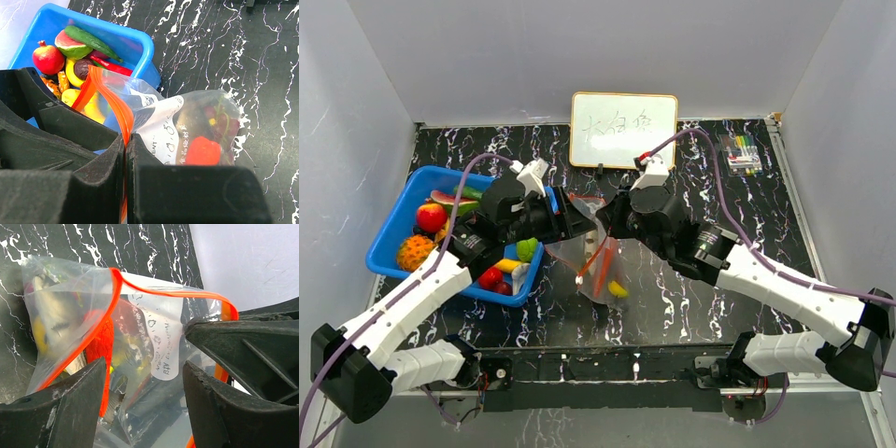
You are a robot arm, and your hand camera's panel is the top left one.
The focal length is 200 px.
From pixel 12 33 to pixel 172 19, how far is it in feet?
1.535

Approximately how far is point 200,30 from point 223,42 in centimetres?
5.7

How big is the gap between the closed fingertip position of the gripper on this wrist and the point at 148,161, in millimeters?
59

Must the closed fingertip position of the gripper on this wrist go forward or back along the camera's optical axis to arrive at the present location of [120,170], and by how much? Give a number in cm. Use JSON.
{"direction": "back", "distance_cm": 3.9}

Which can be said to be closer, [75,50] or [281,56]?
[281,56]

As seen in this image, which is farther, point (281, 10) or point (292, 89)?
point (281, 10)

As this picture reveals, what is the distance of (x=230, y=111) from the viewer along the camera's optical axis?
0.354m

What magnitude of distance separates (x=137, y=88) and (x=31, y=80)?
0.106 metres

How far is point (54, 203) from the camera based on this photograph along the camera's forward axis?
0.033m

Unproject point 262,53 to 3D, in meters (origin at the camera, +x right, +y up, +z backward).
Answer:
(0.198, 0.104, -0.367)

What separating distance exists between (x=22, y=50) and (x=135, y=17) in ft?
1.004

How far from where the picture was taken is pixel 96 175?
74mm

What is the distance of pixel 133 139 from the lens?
0.422ft

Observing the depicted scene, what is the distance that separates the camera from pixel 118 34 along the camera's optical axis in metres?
0.364

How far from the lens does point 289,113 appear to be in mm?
329

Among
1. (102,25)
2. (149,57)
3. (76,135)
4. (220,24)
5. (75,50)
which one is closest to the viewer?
(76,135)

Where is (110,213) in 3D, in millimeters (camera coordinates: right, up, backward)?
(-14, -36, -70)

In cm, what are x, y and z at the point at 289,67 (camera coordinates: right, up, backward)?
(23.0, 7.3, -34.4)

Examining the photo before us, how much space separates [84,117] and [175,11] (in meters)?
0.384

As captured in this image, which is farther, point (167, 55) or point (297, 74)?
point (167, 55)

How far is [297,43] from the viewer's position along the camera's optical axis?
1.140ft

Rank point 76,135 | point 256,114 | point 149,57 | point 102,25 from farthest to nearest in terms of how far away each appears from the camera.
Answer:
point 102,25
point 256,114
point 149,57
point 76,135

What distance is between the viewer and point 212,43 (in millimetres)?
413

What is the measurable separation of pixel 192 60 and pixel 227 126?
0.159 meters

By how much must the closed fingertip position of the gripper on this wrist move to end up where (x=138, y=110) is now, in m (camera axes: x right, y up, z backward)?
(0.008, 0.020, -0.003)

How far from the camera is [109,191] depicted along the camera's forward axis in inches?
2.72

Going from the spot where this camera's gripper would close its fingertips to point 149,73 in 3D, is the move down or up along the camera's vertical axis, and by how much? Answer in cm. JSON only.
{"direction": "up", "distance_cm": 9.0}
